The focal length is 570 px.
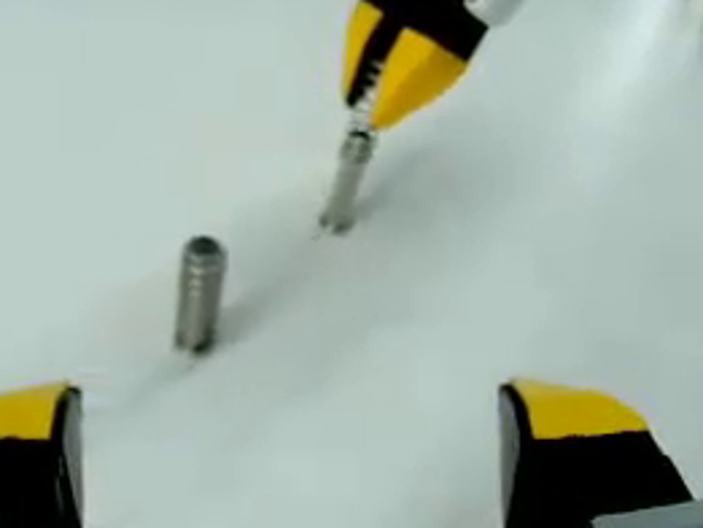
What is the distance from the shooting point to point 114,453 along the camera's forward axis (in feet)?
0.610

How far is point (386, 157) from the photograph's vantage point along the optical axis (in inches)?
14.12

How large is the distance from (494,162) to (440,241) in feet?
0.341

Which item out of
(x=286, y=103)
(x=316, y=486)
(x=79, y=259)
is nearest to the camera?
(x=316, y=486)

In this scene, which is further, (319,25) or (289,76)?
(319,25)

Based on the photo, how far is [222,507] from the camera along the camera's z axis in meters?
0.185

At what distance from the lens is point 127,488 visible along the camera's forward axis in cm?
17.9

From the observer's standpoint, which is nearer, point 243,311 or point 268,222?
point 243,311

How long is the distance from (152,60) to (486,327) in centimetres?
29.0

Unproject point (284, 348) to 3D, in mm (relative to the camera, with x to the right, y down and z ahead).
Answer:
(-27, 36, 239)

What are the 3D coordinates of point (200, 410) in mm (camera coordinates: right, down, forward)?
(-55, 58, 209)

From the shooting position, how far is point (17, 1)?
39.2 centimetres

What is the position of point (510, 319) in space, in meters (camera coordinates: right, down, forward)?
(0.080, 0.030, 0.283)

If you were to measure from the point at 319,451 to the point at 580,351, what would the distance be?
14.5cm

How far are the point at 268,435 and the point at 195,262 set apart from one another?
7.2 cm

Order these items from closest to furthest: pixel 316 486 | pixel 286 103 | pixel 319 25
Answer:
pixel 316 486, pixel 286 103, pixel 319 25

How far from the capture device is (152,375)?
213 millimetres

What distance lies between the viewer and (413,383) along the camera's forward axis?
24.2 centimetres

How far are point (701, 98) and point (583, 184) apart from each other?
15.84 inches

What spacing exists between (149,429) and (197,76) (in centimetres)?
26.3

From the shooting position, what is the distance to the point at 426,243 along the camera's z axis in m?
0.310

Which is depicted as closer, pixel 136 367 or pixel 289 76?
pixel 136 367

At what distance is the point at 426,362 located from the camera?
0.829 feet
